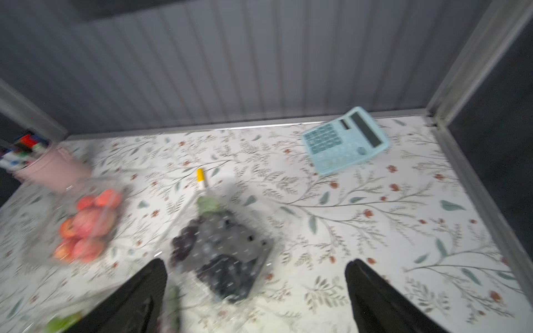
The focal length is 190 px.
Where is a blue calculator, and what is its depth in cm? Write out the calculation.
Position in the image: (341, 143)
Edges: (310, 158), (377, 125)
Span in pixels = sqrt((377 - 310)^2 + (158 - 125)^2) = 75 px
Physical span ≈ 15.2 cm
Distance = focal length * physical span / span in pixels = 190 * 15.2 / 75 = 38.5 cm
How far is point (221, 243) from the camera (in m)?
0.29
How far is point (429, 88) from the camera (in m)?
0.42
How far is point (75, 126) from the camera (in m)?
0.67
